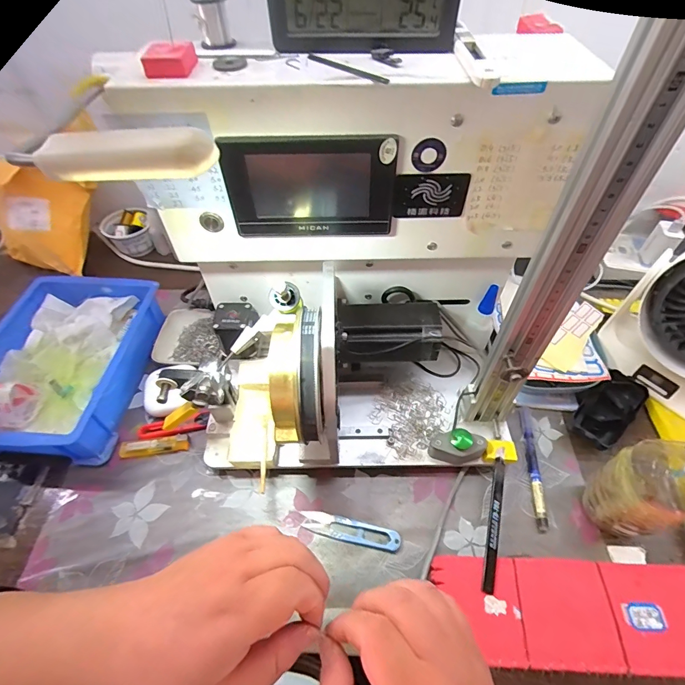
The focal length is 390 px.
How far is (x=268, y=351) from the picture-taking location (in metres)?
0.503

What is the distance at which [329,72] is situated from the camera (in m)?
0.274

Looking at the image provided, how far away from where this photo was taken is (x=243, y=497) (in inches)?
17.36

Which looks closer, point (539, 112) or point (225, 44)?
point (539, 112)

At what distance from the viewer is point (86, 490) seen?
45.2 cm

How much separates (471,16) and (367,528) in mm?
605

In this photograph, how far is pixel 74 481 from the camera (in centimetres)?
45.7

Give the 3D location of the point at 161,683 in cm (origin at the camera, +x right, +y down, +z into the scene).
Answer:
(-8.9, 16.7, 19.4)

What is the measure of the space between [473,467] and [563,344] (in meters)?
0.201

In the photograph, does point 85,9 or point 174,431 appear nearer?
point 174,431

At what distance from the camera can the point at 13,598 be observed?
246 mm

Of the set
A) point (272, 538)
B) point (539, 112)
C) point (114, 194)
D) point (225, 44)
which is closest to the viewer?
point (272, 538)

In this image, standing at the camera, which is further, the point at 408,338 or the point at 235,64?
the point at 408,338

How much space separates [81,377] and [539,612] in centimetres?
57.5

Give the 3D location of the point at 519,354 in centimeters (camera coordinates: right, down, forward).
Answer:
(16.2, 1.1, 36.1)

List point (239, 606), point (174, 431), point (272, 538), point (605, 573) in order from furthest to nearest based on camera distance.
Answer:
point (174, 431), point (605, 573), point (272, 538), point (239, 606)

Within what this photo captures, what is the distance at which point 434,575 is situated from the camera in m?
0.373

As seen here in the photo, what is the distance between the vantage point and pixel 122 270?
2.278ft

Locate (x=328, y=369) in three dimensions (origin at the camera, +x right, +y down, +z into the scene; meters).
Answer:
(-0.011, 0.022, 0.313)

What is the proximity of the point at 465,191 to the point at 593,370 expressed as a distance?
0.982ft

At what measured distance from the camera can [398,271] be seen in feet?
1.464

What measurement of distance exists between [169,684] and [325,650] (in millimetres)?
81

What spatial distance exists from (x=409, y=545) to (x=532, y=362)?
0.220 meters
